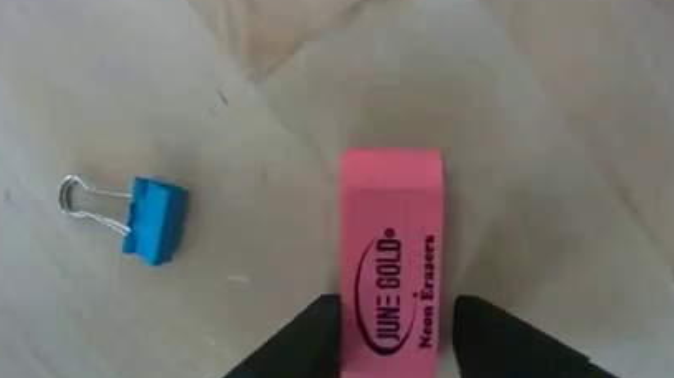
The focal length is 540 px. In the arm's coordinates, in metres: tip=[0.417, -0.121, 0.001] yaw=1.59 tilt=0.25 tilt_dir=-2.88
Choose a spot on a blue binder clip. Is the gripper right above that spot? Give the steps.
Blue binder clip: pixel (132, 218)
Where the gripper would land: (400, 318)
Offset right in the image: about -0.053 m
Offset up in the image: about 0.021 m
Image right, in the arm's axes = (cos(yaw), sin(yaw)) = (cos(1.59), sin(1.59)) = (-0.019, 1.000)
Image up, in the arm's axes = (-sin(yaw), cos(yaw)) = (-1.000, -0.019)
Move = offset right * image right + offset up * image up = -0.053 * (-0.019, 1.000) + 0.021 * (-1.000, -0.019) = (-0.020, -0.053) m
Target = tip + move = (0.417, -0.121) + (-0.020, -0.053) = (0.397, -0.174) m
Distance to move = sqrt((-0.020)^2 + (-0.053)^2) = 0.057 m
Lined up (within 0.02 m)? 0.057 >= 0.02, so no
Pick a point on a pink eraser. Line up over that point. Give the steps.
Pink eraser: pixel (393, 259)
Where the gripper would land: (400, 318)
Offset right in the image: about -0.002 m
Offset up in the image: about 0.013 m
Image right, in the arm's axes = (cos(yaw), sin(yaw)) = (cos(1.59), sin(1.59)) = (-0.019, 1.000)
Image up, in the arm's axes = (-sin(yaw), cos(yaw)) = (-1.000, -0.019)
Move = offset right * image right + offset up * image up = -0.002 * (-0.019, 1.000) + 0.013 * (-1.000, -0.019) = (-0.013, -0.002) m
Target = tip + move = (0.417, -0.121) + (-0.013, -0.002) = (0.404, -0.123) m
Distance to move = sqrt((-0.013)^2 + (-0.002)^2) = 0.013 m
Lined up before moving (within 0.02 m)? 0.013 < 0.02, so yes
